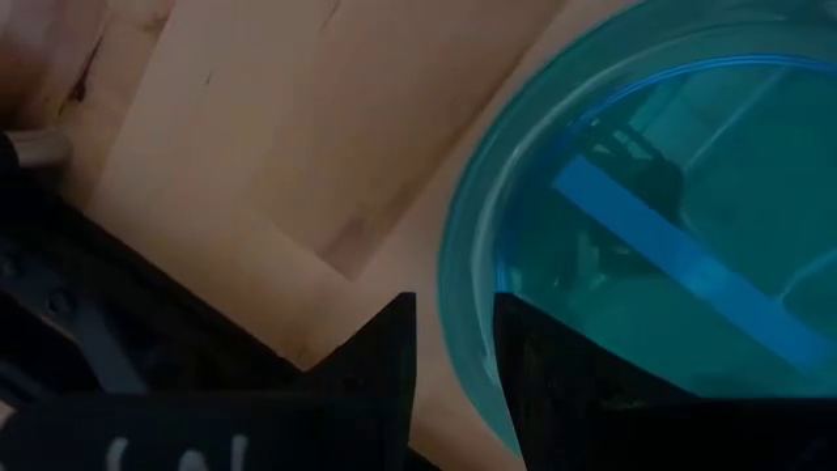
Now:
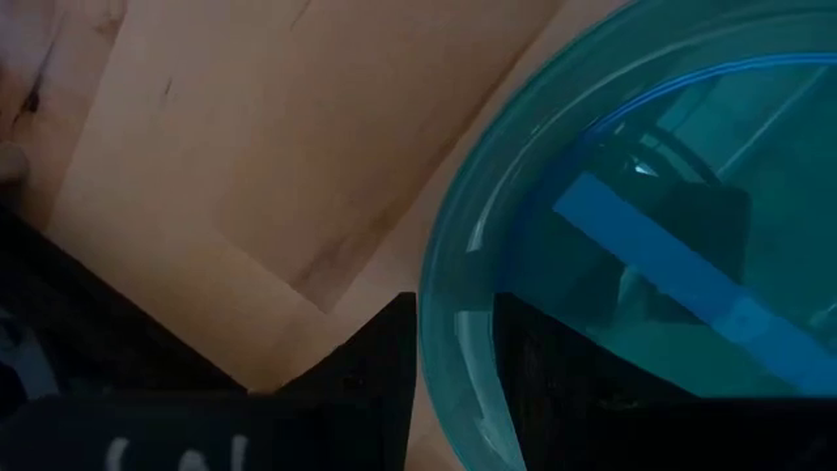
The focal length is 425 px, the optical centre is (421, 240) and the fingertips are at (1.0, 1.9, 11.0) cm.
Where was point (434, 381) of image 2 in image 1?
[451, 337]
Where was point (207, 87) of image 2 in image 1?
[245, 80]
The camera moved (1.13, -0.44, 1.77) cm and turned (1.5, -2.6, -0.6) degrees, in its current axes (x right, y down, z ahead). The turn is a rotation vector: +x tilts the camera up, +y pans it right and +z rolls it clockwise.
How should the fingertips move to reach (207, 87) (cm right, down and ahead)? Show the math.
Same point in image 1: (245, 80)
Lens distortion: small
Without the rotation = (245, 80) rotated by (-1.5, 2.6, 0.6) degrees = (270, 94)
Disparity in x = 270 - 207 = 63 px
Pixels from centre = 270 - 421 = -151 px
Depth = (focal length · move right - pixels from centre · move ahead) / disparity = (425 · 1.13 - (-151) · 1.77) / 63 = (480.25 - (-267.27)) / 63 = 747.52 / 63 = 11.9 cm
Right of the camera = (x - centre x) · depth / focal length = (207 - 421) · 11.9 / 425 = -6.0 cm
Down from the camera = (y - centre y) · depth / focal length = (87 - 240) · 11.9 / 425 = -4.3 cm
From the fingertips = (right, down, depth) - fingertips = (-6.0, -4.3, 11.9) - (1.0, 1.9, 11.0) = (-7.0, -6.2, 0.9) cm
Between the fingers? no
